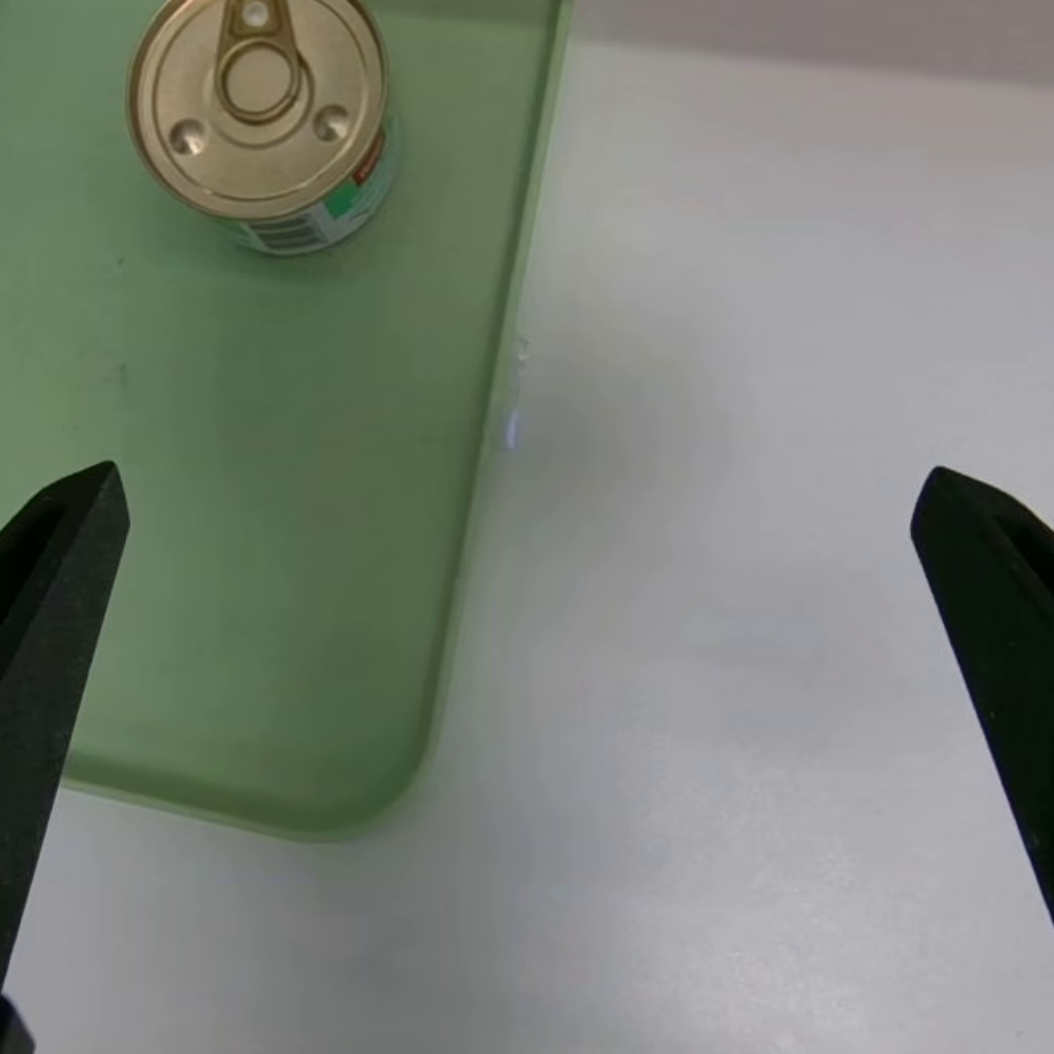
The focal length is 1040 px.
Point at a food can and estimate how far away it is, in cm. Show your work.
Pixel: (259, 77)
Opposite edges: (129, 112), (390, 112)
Span in pixels = 390 - 129 = 261 px
Physical span: about 6.6 cm
Depth = focal length * physical span / span in pixels = 1040 * 6.6 / 261 = 26.3 cm
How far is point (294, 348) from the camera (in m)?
0.288
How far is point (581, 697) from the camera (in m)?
0.273
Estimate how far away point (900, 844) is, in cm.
26.0
